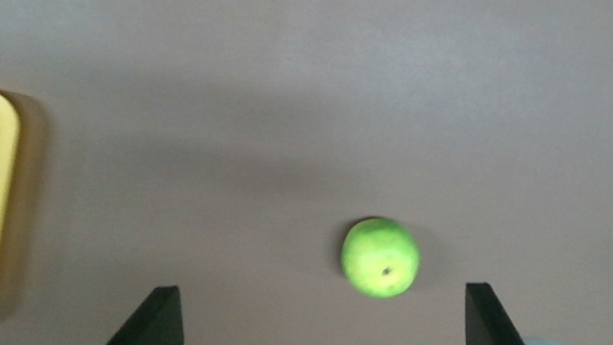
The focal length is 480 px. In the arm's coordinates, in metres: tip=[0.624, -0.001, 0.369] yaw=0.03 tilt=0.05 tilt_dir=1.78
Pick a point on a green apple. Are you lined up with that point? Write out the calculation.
Green apple: at (383, 257)
Where the gripper would land: (345, 149)
Offset right in the image ≈ 0.037 m
Offset up in the image ≈ -0.098 m
Image right, in the arm's axes = (cos(yaw), sin(yaw)) = (cos(0.03), sin(0.03)) = (1.000, 0.030)
Image up, in the arm's axes = (-sin(yaw), cos(yaw)) = (-0.030, 1.000)
Move = offset right · image right + offset up · image up = 0.037 · (1.000, 0.030) + (-0.098) · (-0.030, 1.000) = (0.040, -0.097) m
New position = tip + move = (0.624, -0.001) + (0.040, -0.097) = (0.664, -0.098) m
Length of the move = √(0.040² + (-0.097)²) = 0.105 m
Lined up (within 0.02 m)? 0.105 ≥ 0.02, so no
